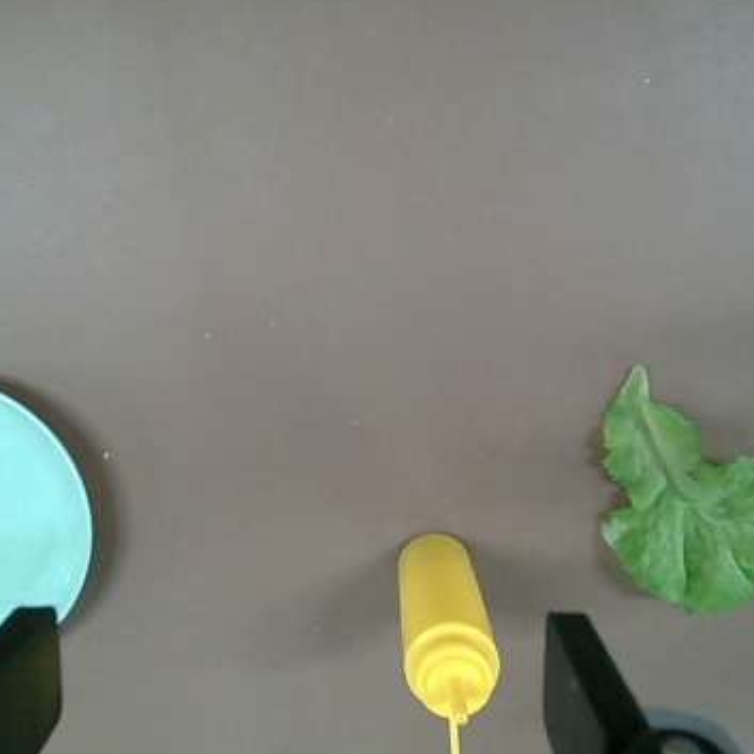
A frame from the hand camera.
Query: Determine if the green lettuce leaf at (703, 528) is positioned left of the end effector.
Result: no
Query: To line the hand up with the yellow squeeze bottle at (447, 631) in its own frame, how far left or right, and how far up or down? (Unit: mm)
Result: right by 55 mm and down by 120 mm
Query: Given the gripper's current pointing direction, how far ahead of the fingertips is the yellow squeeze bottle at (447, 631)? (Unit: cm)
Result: roughly 23.9 cm
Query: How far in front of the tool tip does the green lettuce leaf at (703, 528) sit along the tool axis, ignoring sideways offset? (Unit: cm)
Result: roughly 35.6 cm
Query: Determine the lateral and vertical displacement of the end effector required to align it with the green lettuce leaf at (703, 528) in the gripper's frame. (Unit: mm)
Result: right by 234 mm and down by 111 mm
